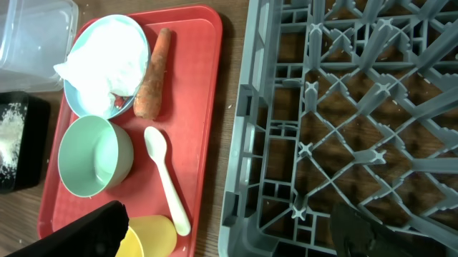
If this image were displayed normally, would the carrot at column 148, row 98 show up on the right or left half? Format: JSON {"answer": "left"}
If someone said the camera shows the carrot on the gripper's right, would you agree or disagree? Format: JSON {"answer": "disagree"}
